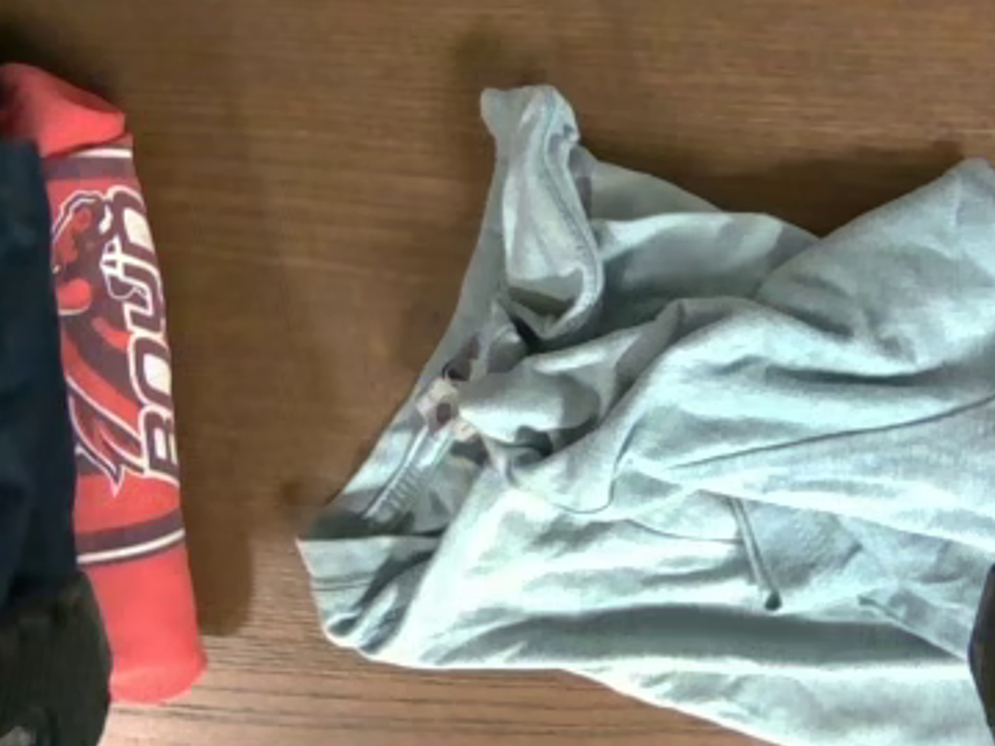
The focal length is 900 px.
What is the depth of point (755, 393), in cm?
24.2
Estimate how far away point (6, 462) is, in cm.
24.5
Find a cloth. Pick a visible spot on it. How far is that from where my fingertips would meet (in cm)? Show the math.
Where the fingertips would meet: pixel (538, 617), depth ≈ 9.5 cm
Cloth: pixel (51, 114), depth ≈ 26.7 cm
Ahead = object depth − fingertip depth = 26.7 − 9.5 = 17.2 cm
Right of the fingertips ≈ -14.7 cm
Down from the fingertips ≈ -8.9 cm
Straight-line distance = √(ahead² + right² + down²) = √(17.2² + (-14.7)² + (-8.9)²) = 24.3 cm
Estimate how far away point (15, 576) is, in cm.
24.1
